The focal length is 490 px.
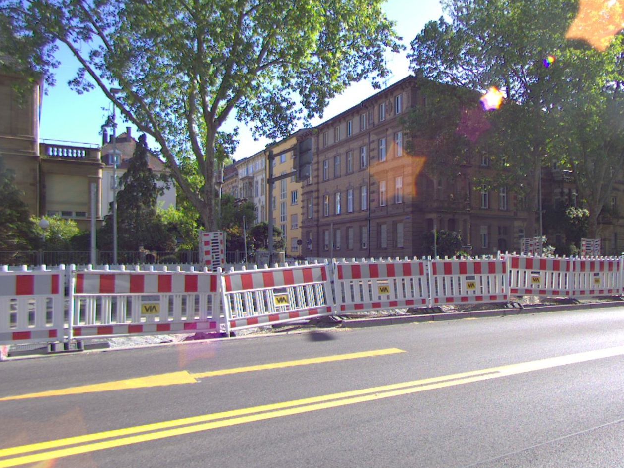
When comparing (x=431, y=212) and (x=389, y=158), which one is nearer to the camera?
(x=431, y=212)

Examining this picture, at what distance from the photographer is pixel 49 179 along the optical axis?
92.2 ft

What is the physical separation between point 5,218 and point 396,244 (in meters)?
27.3

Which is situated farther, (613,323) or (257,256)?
(257,256)

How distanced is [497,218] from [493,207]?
981mm

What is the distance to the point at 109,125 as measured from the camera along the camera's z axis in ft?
67.0

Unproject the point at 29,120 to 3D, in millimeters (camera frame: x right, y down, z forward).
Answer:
(-15250, -5855, 26885)

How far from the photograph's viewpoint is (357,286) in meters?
25.1

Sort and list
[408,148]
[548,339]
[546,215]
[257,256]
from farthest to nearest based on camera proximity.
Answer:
[546,215], [408,148], [257,256], [548,339]

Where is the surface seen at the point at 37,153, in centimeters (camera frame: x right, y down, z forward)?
(-1515, -428, 2741)

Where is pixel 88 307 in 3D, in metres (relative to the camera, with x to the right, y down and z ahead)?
(-7.16, 2.26, 15.79)

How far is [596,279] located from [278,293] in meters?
12.5

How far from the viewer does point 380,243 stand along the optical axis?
138 ft

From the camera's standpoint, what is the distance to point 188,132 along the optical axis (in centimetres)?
2277

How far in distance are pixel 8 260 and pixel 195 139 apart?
9.70 metres

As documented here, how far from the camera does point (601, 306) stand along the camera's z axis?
11.2 meters

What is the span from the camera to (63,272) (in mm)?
19994

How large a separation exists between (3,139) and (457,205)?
1222 inches

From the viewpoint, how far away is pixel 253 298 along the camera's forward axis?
60.3 feet

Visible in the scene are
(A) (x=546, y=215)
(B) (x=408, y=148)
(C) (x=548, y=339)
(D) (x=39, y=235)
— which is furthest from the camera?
(A) (x=546, y=215)

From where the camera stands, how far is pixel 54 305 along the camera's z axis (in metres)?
17.1

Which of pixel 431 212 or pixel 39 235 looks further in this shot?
pixel 431 212

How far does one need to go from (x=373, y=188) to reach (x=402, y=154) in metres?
4.86
